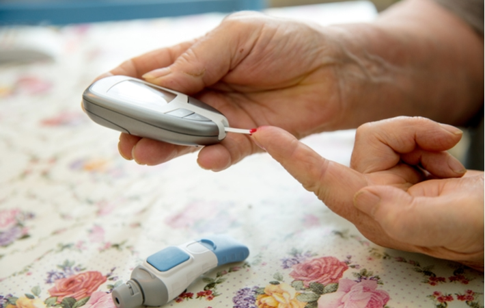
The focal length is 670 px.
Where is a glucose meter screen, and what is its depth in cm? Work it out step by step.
Position in the image: (141, 93)
Edge pixels: (110, 88), (174, 98)
Size in pixels = sqrt((174 - 110)^2 + (98 - 88)^2) = 65 px
True size: about 4.0 cm
Depth = focal length * true size / size in pixels = 670 * 4.0 / 65 = 41.2 cm
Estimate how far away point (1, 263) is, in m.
0.41
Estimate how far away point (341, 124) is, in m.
0.53
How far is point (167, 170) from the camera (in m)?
0.52
